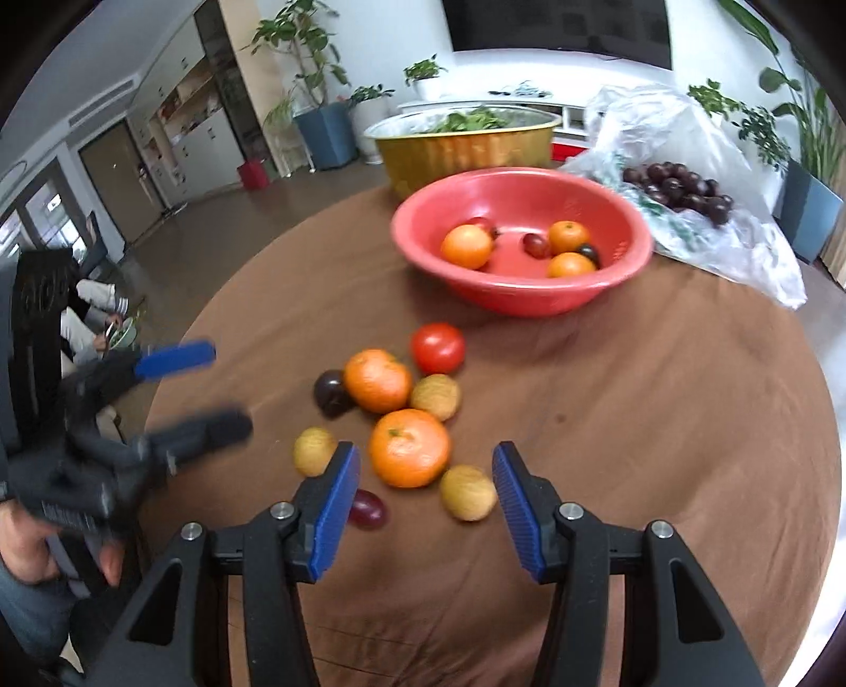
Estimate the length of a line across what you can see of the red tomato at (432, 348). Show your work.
Physical size ≈ 3.1 cm
Edges: (412, 350), (465, 347)
Size in pixels = sqrt((465 - 412)^2 + (350 - 347)^2) = 53 px
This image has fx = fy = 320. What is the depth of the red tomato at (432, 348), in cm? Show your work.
Distance from the camera = focal length * physical size / size in pixels = 320 * 3.1 / 53 = 18.7 cm
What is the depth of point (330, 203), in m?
1.654
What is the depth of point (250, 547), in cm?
5.8
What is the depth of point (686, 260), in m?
0.202
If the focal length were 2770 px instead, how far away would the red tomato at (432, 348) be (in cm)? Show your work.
Distance from the camera = focal length * physical size / size in pixels = 2770 * 3.1 / 53 = 162.0 cm
